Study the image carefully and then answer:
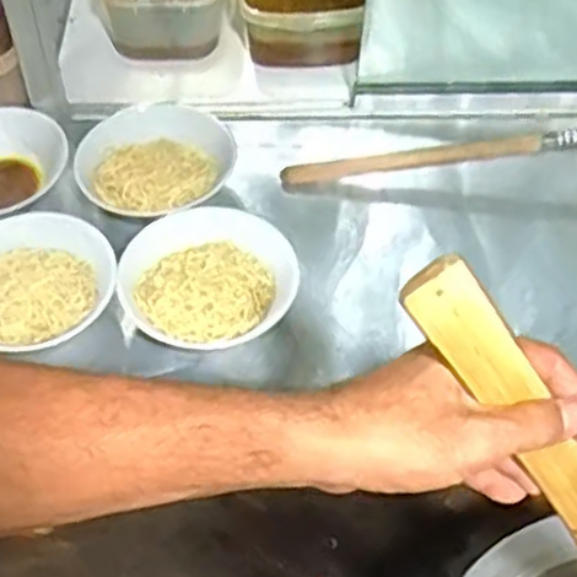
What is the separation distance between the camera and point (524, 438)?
0.41m

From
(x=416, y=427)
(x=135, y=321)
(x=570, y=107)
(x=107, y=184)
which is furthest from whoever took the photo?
(x=570, y=107)

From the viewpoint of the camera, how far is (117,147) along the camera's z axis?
84.8 cm

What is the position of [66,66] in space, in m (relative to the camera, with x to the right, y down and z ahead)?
(-0.255, -0.254, 0.959)

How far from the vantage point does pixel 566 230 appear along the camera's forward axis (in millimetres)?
865

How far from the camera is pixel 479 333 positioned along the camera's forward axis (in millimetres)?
395

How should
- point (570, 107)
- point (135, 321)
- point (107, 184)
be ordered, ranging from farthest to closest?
point (570, 107), point (107, 184), point (135, 321)

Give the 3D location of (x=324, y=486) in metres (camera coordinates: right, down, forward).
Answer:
(0.017, 0.093, 0.395)

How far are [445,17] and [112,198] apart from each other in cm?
49.3

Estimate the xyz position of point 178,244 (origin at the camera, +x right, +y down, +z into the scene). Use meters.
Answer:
(-0.103, -0.040, 0.779)

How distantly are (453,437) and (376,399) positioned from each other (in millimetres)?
39

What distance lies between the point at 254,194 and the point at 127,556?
67.3 centimetres

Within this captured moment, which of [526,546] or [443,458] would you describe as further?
[526,546]

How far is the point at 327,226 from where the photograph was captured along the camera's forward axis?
86.2cm

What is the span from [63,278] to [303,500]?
0.69 metres

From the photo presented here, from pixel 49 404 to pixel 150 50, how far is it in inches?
27.43

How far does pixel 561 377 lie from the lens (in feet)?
1.44

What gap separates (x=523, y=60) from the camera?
1.00m

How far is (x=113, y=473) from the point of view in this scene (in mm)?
355

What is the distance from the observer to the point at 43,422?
1.114 ft

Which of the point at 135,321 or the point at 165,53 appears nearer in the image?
the point at 135,321

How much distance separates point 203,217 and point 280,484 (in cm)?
43.5
